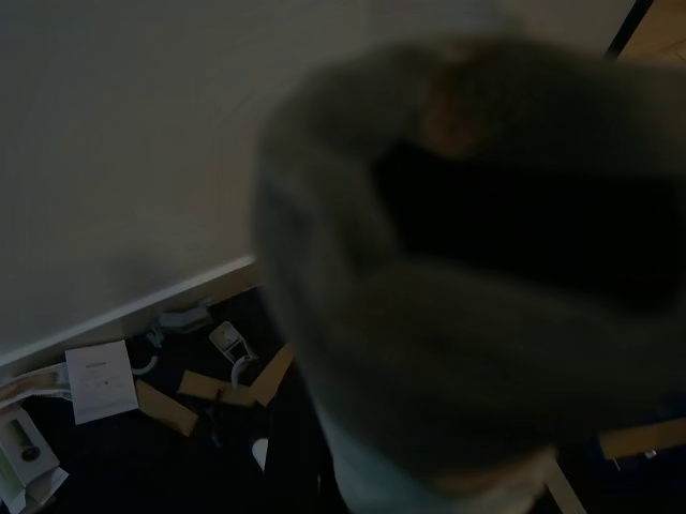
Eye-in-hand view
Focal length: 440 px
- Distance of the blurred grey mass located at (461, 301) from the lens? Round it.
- Roughly 7 cm from the viewpoint.
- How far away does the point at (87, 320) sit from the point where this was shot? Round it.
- Close to 68 cm.
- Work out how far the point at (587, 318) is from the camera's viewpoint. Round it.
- About 6 cm from the camera.
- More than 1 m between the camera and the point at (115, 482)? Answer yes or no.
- no
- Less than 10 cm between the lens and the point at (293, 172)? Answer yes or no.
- yes
